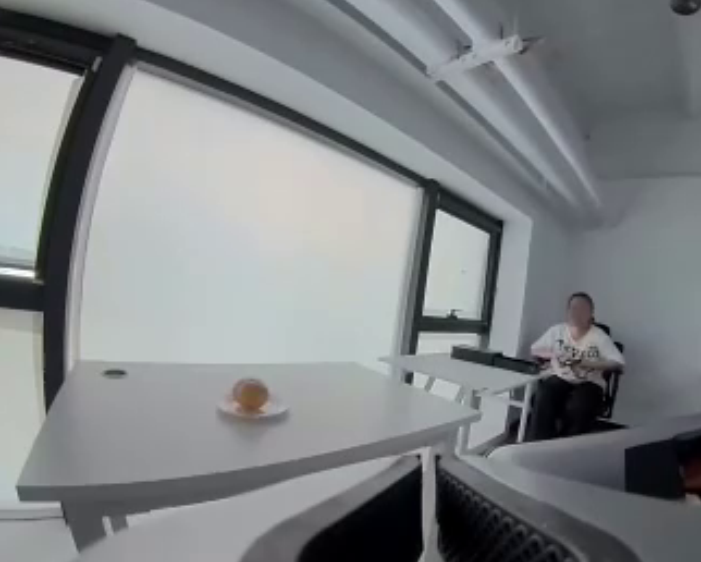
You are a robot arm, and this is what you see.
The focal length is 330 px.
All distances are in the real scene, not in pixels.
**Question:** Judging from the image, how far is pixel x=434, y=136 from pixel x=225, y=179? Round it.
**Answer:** 93 cm

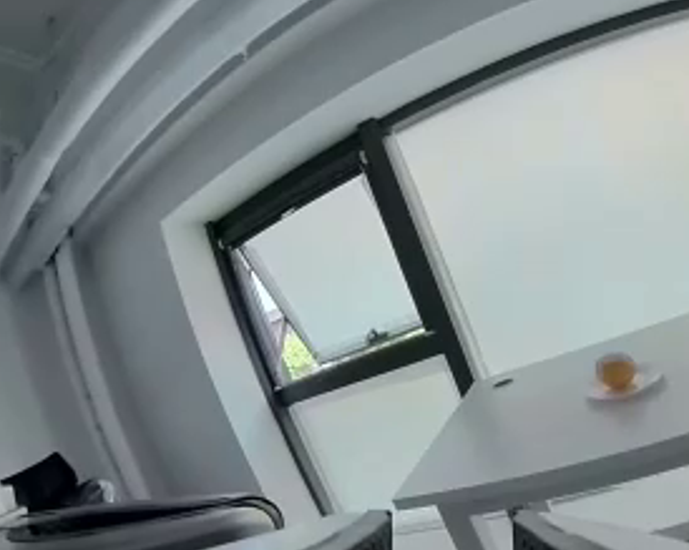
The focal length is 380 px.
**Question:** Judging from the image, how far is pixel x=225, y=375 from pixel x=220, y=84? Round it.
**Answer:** 107 cm

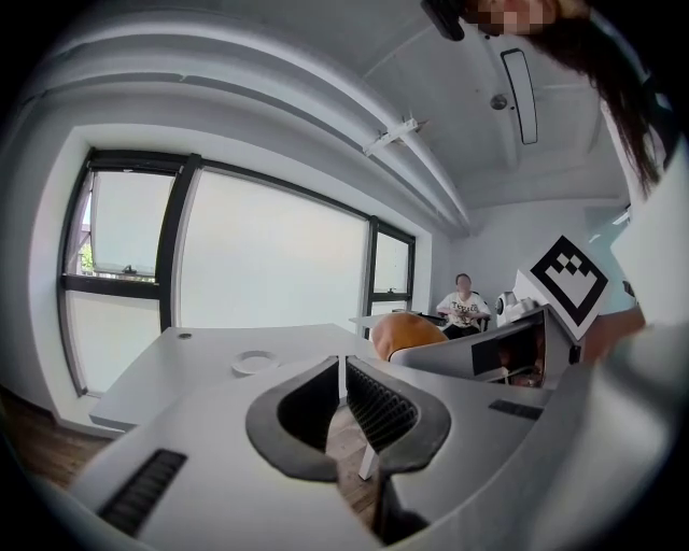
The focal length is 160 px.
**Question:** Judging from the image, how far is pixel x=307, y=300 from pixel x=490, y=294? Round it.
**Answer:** 258 cm

